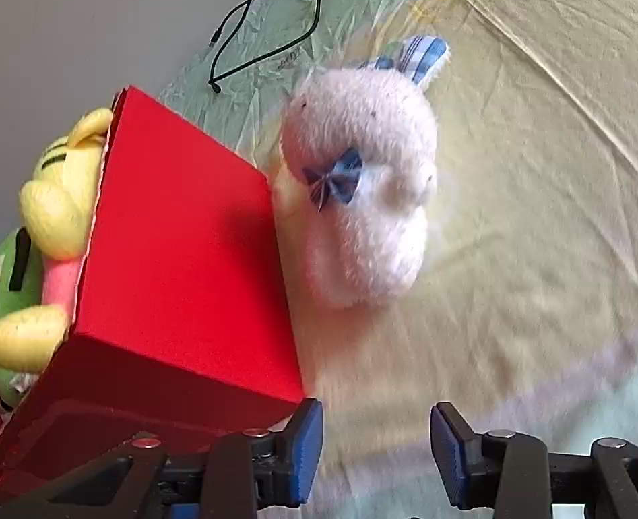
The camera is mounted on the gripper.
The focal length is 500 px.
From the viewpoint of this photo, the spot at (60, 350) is 18.2 cm away.
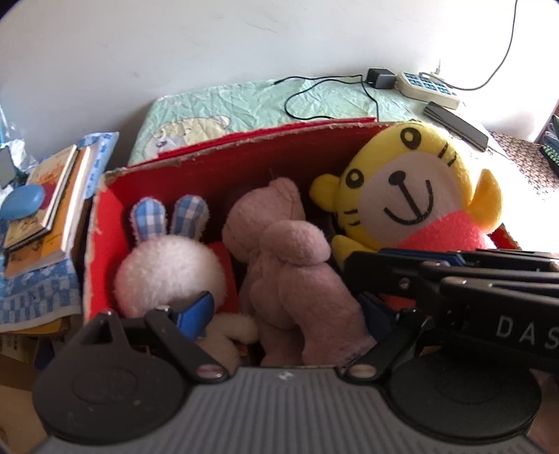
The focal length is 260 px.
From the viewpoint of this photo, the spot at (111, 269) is 14.6 cm away.
